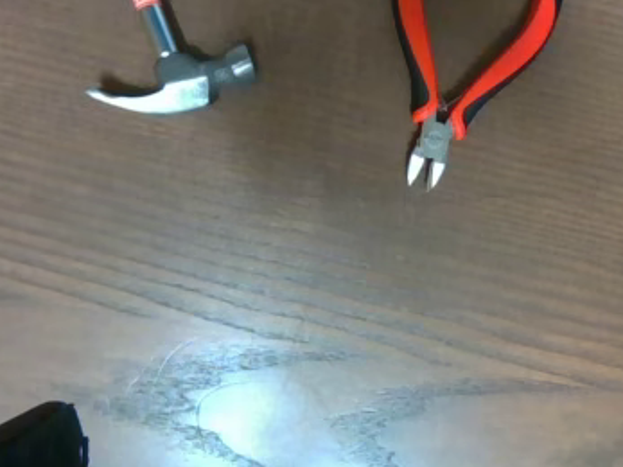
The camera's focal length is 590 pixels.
Euclidean the surface at x=315, y=130–the surface at x=535, y=408: 161 millimeters
distance camera to the surface at x=13, y=372: 260 millimeters
the surface at x=315, y=130 z distance from camera: 252 millimeters
the surface at x=101, y=146 depth (from camera): 253 millimeters
straight-line distance the surface at x=4, y=363 to the surface at x=101, y=146: 101 millimeters
the surface at x=386, y=79 depth value: 250 millimeters
depth to the surface at x=4, y=363: 260 millimeters
the surface at x=535, y=408 depth estimate: 259 millimeters
